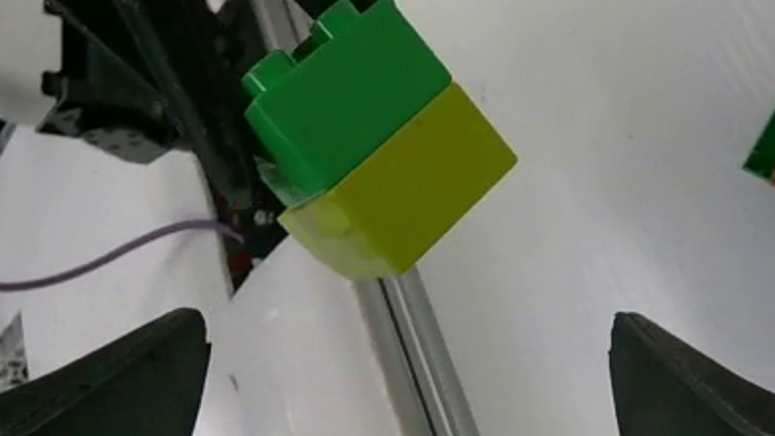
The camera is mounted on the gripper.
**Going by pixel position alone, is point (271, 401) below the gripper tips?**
Yes

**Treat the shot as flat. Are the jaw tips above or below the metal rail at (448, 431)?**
Above

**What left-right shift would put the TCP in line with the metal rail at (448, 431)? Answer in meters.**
Right 0.012 m

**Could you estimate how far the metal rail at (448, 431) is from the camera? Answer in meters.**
0.402 m

